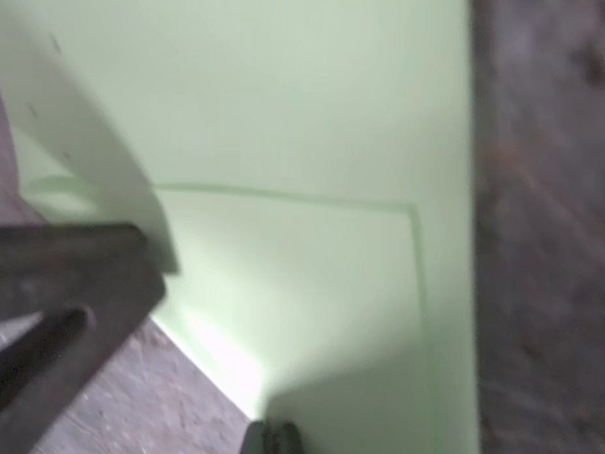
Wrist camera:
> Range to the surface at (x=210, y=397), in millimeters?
107 mm
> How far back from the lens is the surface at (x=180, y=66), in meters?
0.069 m
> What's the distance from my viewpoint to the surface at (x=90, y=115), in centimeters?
8.3 cm
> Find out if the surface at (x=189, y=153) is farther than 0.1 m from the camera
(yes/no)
no
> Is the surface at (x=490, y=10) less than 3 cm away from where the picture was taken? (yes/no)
no
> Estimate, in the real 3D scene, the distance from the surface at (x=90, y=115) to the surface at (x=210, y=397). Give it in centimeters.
6.6 cm
